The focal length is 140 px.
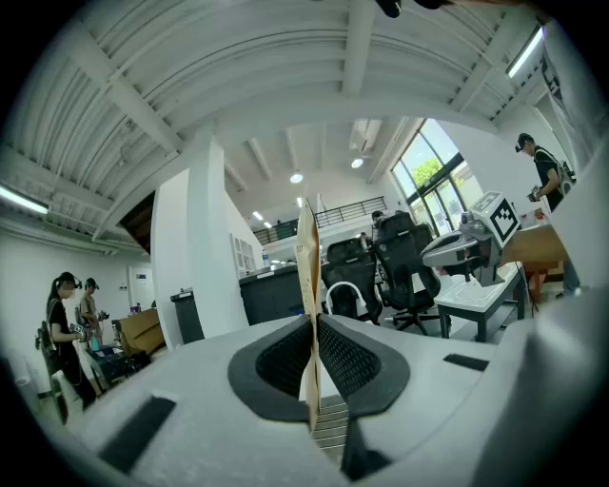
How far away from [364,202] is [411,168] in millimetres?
2427

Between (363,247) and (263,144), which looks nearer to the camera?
(363,247)

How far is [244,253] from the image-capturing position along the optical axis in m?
2.558

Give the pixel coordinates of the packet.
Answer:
[307,285]

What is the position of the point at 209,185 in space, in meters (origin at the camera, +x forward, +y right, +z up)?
(0.900, -0.719, 0.423)

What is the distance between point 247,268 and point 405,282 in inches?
94.27

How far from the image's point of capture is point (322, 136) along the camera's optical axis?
452.0 cm

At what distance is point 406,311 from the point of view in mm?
1130

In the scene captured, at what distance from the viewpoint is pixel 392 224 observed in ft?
3.551

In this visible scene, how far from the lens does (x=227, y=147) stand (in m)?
1.219

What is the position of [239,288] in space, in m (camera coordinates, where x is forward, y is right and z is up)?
(0.982, -0.504, -0.338)

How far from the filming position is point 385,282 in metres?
1.189

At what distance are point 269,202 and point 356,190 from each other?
3945mm

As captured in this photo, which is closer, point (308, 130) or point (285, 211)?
point (308, 130)

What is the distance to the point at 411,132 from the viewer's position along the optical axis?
11.430ft

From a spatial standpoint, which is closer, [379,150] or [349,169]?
[379,150]

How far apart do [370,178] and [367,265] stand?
6330 mm

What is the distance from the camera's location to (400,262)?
106.4 centimetres
